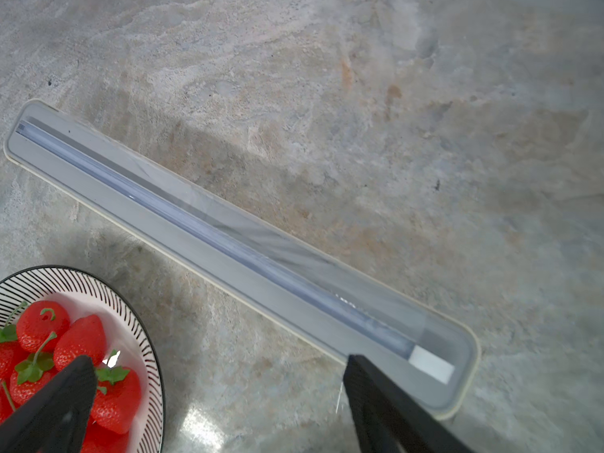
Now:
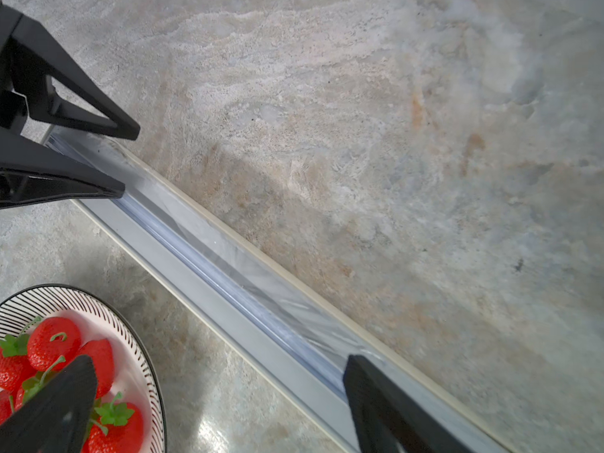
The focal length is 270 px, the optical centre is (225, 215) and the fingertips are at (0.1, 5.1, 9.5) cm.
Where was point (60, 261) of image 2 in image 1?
[39, 252]
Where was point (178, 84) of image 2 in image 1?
[138, 72]
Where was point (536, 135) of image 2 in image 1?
[437, 81]
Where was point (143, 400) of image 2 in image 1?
[137, 363]
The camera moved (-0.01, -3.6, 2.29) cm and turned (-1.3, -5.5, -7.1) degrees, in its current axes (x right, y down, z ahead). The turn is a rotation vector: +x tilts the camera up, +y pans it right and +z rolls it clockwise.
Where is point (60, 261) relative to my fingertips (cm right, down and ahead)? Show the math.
Match in image 1: (39, 252)
Lens distortion: small
Without the rotation = (39, 252) rotated by (1.3, 5.5, 7.1) degrees = (73, 224)
Parallax in y = 224 - 261 = -37 px
Pixels from centre = 224 - 215 = 9 px
Depth = (focal length * move down - pixels from centre * move ahead) / parallax = (270 * (-3.6) - 9 * 2.29) / (-37) = (-972 - 20.61) / (-37) = -992.61 / (-37) = 26.8 cm
Right of the camera: about -16.3 cm
Down from the camera: about 4.2 cm
Offset = (right, down, depth) - fingertips = (-16.3, 4.2, 26.8) - (0.1, 5.1, 9.5) = (-16.4, -0.9, 17.3) cm
Is that point where the fingertips would close? no
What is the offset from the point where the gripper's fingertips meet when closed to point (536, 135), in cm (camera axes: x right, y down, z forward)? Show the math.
Match in image 1: (437, 81)
Lens distortion: small, but non-square pixels can throw off triangulation
Depth by eye: about 19.0 cm
Right of the camera: about 22.0 cm
Down from the camera: about -5.2 cm
Offset = (right, down, depth) - fingertips = (22.0, -5.2, 19.0) - (0.1, 5.1, 9.5) = (21.9, -10.3, 9.5) cm
Is that point where the fingertips would close? no
